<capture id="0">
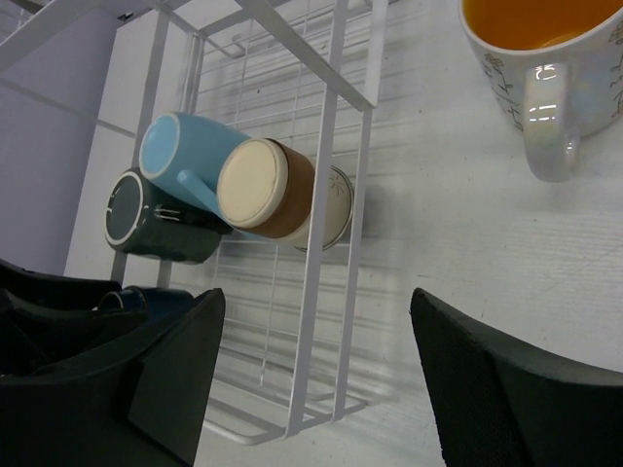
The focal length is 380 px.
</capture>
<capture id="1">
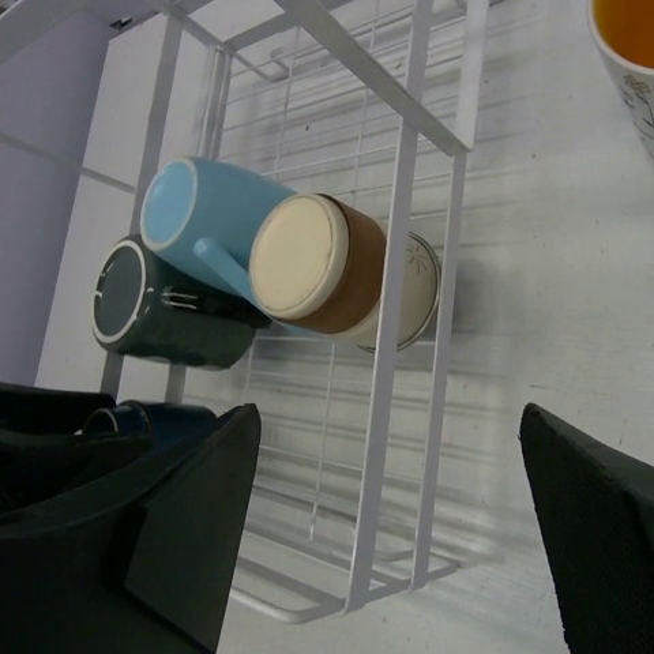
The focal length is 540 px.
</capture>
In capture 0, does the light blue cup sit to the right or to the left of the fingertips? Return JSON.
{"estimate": "left"}
